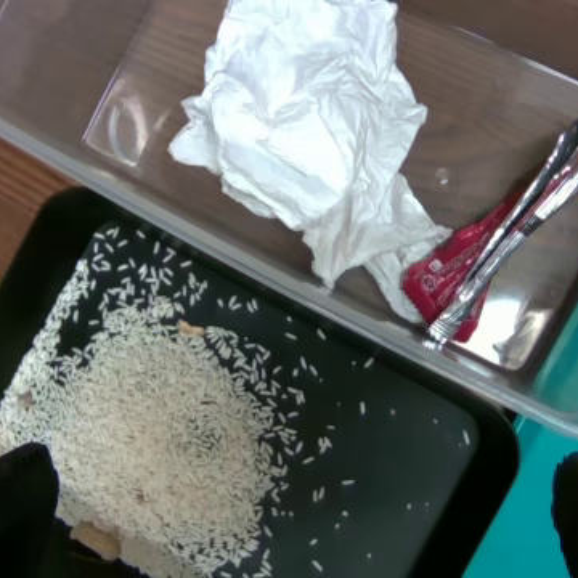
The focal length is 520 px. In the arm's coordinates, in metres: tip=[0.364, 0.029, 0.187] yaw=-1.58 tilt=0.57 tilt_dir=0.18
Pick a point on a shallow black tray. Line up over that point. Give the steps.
Shallow black tray: at (400, 450)
Spot straight below the gripper: (346, 388)
Gap right in the picture: about 0.029 m
Gap up in the picture: about -0.033 m
Picture right, in the arm's axes = (cos(yaw), sin(yaw)) = (cos(-1.58), sin(-1.58)) = (-0.009, -1.000)
Picture up, in the arm's axes = (-sin(yaw), cos(yaw)) = (1.000, -0.009)
Move = gap right * picture right + gap up * picture up = 0.029 * (-0.009, -1.000) + (-0.033) * (1.000, -0.009) = (-0.033, -0.029) m
Target = tip + move = (0.364, 0.029) + (-0.033, -0.029) = (0.331, 0.000) m
Distance to move = sqrt((-0.033)^2 + (-0.029)^2) = 0.044 m
Lined up to begin with (within 0.02 m)? 0.044 >= 0.02, so no
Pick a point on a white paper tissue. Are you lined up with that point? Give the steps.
White paper tissue: at (309, 114)
Spot straight below the gripper: (346, 388)
Gap right in the picture: about -0.018 m
Gap up in the picture: about 0.140 m
Picture right, in the arm's axes = (cos(yaw), sin(yaw)) = (cos(-1.58), sin(-1.58)) = (-0.009, -1.000)
Picture up, in the arm's axes = (-sin(yaw), cos(yaw)) = (1.000, -0.009)
Move = gap right * picture right + gap up * picture up = -0.018 * (-0.009, -1.000) + 0.140 * (1.000, -0.009) = (0.140, 0.017) m
Target = tip + move = (0.364, 0.029) + (0.140, 0.017) = (0.504, 0.046) m
Distance to move = sqrt(0.140^2 + 0.017^2) = 0.141 m
Lined up (within 0.02 m)? 0.141 >= 0.02, so no
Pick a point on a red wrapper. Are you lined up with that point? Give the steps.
Red wrapper: at (432, 278)
Spot straight below the gripper: (346, 388)
Gap right in the picture: about 0.043 m
Gap up in the picture: about 0.057 m
Picture right, in the arm's axes = (cos(yaw), sin(yaw)) = (cos(-1.58), sin(-1.58)) = (-0.009, -1.000)
Picture up, in the arm's axes = (-sin(yaw), cos(yaw)) = (1.000, -0.009)
Move = gap right * picture right + gap up * picture up = 0.043 * (-0.009, -1.000) + 0.057 * (1.000, -0.009) = (0.057, -0.044) m
Target = tip + move = (0.364, 0.029) + (0.057, -0.044) = (0.421, -0.015) m
Distance to move = sqrt(0.057^2 + (-0.044)^2) = 0.072 m
Lined up (within 0.02 m)? 0.072 >= 0.02, so no
